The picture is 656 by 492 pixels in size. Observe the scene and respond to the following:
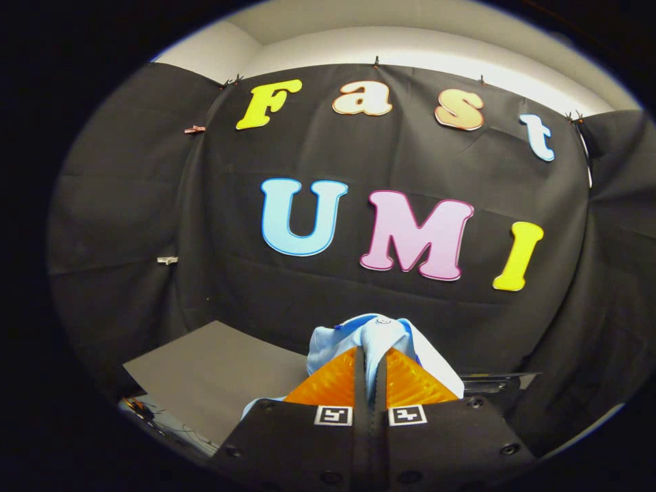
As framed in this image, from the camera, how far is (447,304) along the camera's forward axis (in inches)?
25.78

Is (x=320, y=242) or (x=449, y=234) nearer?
(x=449, y=234)

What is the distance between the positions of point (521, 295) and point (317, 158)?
3.115ft

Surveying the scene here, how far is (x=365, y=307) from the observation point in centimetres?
74.4

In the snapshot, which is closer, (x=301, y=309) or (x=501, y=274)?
(x=501, y=274)

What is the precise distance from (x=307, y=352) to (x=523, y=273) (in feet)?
3.092

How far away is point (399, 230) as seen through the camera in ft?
2.205

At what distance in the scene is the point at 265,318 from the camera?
868mm

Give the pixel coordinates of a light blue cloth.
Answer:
(379, 336)

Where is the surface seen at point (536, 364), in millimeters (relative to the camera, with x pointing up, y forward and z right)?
(-655, 495, 914)

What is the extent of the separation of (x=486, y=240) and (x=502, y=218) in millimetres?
109

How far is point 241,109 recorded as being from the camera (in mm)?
748

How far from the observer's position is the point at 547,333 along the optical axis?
505 mm

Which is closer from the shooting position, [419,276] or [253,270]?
[419,276]

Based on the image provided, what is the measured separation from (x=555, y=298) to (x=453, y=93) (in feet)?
3.430

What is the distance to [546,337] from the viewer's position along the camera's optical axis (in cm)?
50.2

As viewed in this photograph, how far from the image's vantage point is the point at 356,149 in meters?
0.664

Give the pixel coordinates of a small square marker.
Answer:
(333, 415)

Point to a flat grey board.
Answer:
(218,372)

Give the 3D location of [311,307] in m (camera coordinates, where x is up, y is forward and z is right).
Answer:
(-0.261, 0.799, -0.070)

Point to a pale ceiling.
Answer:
[387, 13]
